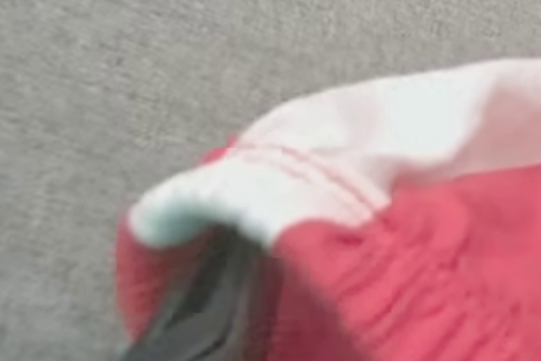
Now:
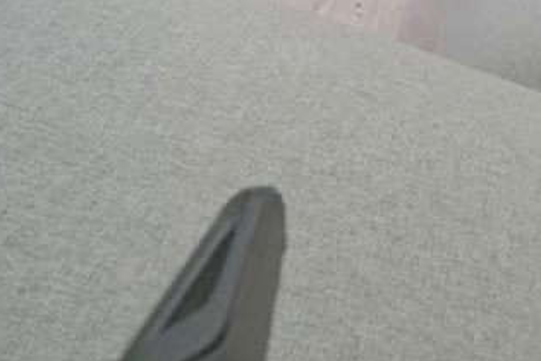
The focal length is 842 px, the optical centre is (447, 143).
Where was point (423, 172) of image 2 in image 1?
out of view
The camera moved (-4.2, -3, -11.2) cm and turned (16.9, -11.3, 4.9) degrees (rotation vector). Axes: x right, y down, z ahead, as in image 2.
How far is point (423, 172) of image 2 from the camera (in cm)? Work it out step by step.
Match in image 1: out of view, so can't triangulate
Depth by eye ≈ 33.3 cm
